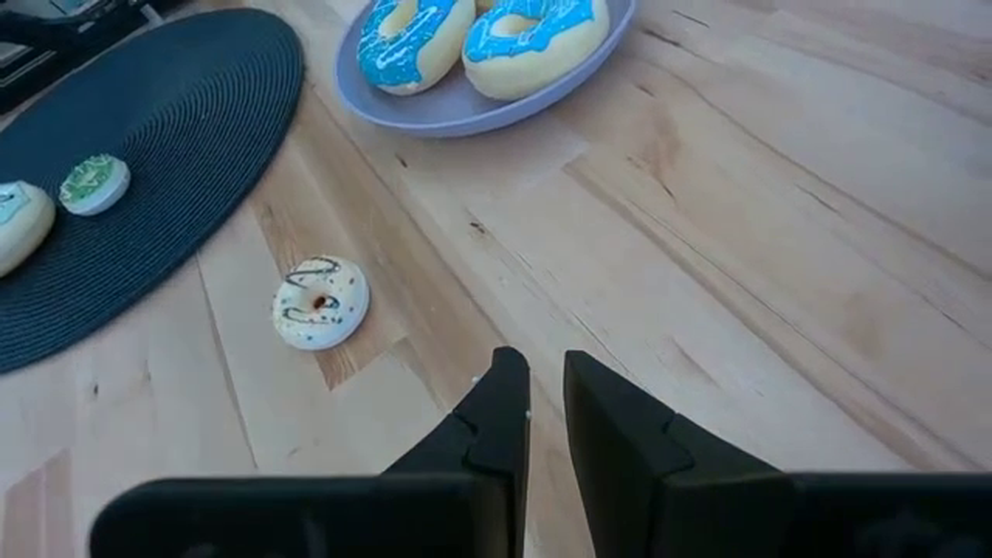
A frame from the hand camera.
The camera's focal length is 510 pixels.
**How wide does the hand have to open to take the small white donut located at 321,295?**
About 46 mm

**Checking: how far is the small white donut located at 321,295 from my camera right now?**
About 239 mm

